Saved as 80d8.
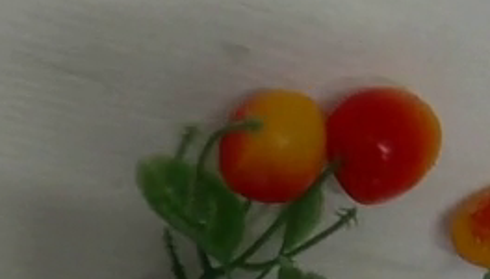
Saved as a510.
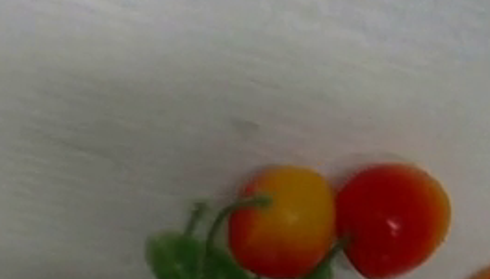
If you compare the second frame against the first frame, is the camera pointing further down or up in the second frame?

up

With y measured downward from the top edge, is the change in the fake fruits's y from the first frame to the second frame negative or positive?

positive

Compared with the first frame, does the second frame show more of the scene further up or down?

up

